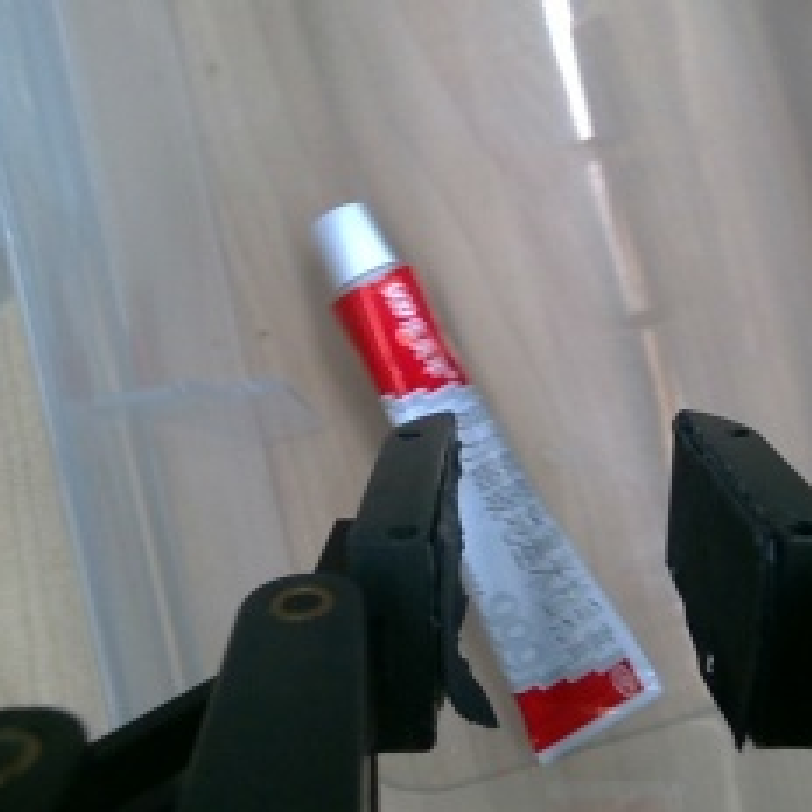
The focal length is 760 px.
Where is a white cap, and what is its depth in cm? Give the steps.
Pixel: (358, 253)
Edges: (322, 257), (375, 230)
Span in the image = √((375 - 322)² + (257 - 230)²) = 59 px
True span ≈ 1.4 cm
Depth = focal length × true span / span in the image = 760 × 1.4 / 59 = 18.0 cm
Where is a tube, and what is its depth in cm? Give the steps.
Pixel: (572, 663)
Edges: (344, 208), (604, 728)
Span in the image = √((604 - 344)² + (728 - 208)²) = 581 px
True span ≈ 13.4 cm
Depth = focal length × true span / span in the image = 760 × 13.4 / 581 = 17.5 cm
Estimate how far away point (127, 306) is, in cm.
17.7
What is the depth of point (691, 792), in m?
0.192
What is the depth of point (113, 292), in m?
0.177
